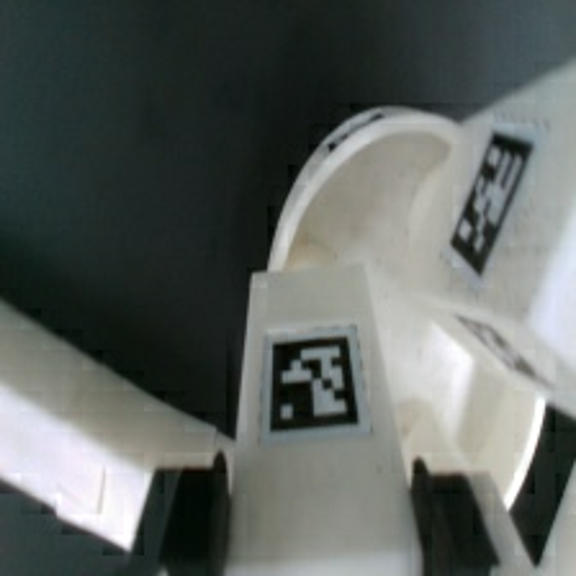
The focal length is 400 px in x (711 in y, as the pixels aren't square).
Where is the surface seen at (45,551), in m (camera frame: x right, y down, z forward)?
(-0.115, 0.070, 0.189)

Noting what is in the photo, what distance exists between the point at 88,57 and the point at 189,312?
6.6 centimetres

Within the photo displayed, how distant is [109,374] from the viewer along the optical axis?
6.83 inches

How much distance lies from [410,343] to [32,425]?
0.14 metres

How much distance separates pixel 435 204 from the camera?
144mm

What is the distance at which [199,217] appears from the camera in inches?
6.45

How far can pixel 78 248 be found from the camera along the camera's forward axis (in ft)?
0.54

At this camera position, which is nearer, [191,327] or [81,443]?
[81,443]

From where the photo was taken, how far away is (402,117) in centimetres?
15.0

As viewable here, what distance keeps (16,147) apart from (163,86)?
0.06 m

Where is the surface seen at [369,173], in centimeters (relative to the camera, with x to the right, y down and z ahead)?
(3.0, -2.4, 15.6)

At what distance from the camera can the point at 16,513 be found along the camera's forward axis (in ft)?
0.61

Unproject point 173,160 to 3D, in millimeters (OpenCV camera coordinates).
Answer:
(-47, -27, 160)

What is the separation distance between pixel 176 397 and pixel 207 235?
0.04 metres

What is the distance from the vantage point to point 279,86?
0.16 m

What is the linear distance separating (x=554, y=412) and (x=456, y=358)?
0.166 feet

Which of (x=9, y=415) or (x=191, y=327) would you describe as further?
(x=191, y=327)

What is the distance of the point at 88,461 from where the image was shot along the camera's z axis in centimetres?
14.6

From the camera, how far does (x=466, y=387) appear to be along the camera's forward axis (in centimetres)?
16.8

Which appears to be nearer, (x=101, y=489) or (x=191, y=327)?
(x=101, y=489)

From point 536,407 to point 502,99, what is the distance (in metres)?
0.07
